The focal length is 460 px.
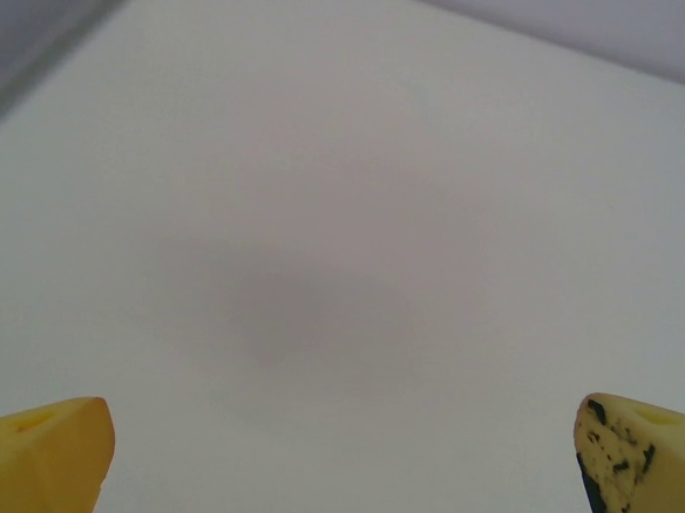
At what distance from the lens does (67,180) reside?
272 millimetres

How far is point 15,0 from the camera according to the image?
1.099 feet

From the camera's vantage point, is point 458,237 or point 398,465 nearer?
point 398,465

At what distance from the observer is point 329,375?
0.237 m

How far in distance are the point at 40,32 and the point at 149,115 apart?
14.5 centimetres

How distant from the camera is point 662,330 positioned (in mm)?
277

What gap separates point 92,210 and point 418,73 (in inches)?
10.12

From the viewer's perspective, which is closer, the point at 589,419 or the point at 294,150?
the point at 589,419

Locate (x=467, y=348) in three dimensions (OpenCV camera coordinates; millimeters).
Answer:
(69, 51, 255)

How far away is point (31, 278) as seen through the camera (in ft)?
0.788

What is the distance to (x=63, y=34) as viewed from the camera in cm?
33.3

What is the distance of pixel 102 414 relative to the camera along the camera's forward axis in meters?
0.094

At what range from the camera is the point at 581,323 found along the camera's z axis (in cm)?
27.2

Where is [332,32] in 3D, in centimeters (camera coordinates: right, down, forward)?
(-0.8, -18.4, 37.3)

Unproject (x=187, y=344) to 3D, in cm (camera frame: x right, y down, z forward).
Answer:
(-8.0, 4.5, 23.5)

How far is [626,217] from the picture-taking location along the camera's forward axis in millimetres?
318

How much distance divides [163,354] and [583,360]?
0.229 m

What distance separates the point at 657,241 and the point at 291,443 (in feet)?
0.896

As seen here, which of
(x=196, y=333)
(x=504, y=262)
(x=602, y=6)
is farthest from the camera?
(x=602, y=6)

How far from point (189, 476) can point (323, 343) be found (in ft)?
0.288

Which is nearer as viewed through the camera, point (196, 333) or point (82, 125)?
point (196, 333)

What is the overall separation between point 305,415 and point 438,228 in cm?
14.0

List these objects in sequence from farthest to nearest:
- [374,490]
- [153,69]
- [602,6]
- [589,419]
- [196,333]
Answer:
1. [602,6]
2. [153,69]
3. [196,333]
4. [374,490]
5. [589,419]
